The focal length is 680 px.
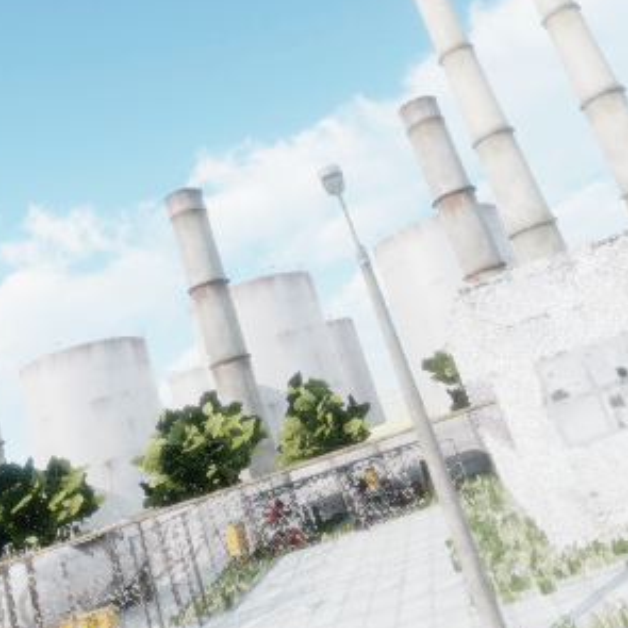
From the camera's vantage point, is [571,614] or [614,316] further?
[614,316]

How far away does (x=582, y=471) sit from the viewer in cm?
1989

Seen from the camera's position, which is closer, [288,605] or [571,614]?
[571,614]

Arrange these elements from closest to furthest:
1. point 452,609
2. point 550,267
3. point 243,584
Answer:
point 452,609
point 550,267
point 243,584

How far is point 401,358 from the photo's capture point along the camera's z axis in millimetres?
15445

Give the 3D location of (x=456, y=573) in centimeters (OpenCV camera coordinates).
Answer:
(442, 784, 2253)

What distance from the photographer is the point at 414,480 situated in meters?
41.9

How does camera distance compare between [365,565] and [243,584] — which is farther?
[243,584]

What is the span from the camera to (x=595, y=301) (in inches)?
797

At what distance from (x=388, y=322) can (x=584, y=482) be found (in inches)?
333

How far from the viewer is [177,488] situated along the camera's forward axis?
45.8 meters

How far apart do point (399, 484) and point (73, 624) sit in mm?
20627

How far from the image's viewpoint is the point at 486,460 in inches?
1629

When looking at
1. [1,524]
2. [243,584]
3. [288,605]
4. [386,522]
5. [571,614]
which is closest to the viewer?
[571,614]

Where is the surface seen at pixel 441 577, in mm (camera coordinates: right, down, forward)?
(3970, 7997, 22633)

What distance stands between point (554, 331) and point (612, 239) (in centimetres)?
327

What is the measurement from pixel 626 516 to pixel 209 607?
1798 centimetres

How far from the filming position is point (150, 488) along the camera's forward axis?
156 feet

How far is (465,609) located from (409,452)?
23162 millimetres

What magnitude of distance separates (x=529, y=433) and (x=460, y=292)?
4403 mm

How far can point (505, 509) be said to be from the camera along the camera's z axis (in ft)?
91.3

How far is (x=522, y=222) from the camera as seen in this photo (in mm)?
39461

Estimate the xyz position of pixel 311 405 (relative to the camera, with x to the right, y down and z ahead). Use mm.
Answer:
(-138, 5643, 45694)
